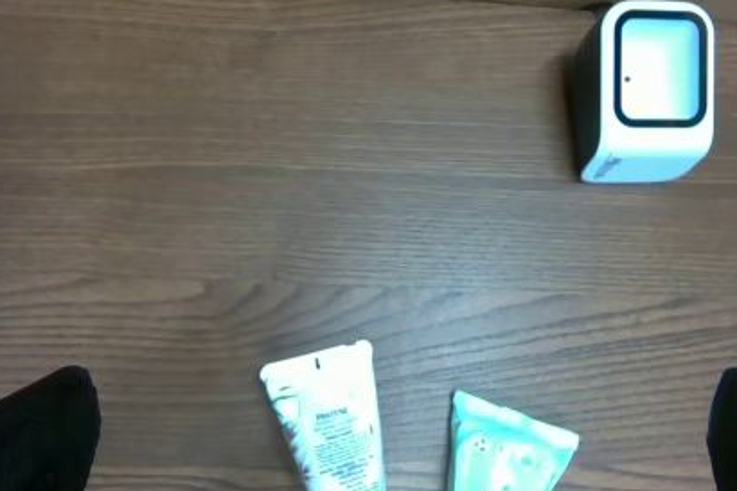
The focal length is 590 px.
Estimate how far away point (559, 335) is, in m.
0.439
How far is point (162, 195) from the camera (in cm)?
43.4
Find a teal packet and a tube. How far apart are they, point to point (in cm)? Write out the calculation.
Teal packet: at (513, 452), depth ≈ 38.8 cm
Tube: at (322, 382), depth ≈ 38.5 cm
Offset in the image plane ≈ 13.5 cm
Depth offset = 38.8 - 38.5 = 0.3 cm
Straight-line distance = sqrt(offset in the image plane^2 + depth offset^2) = sqrt(13.5^2 + 0.3^2) = 13.5 cm
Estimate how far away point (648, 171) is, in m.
0.455
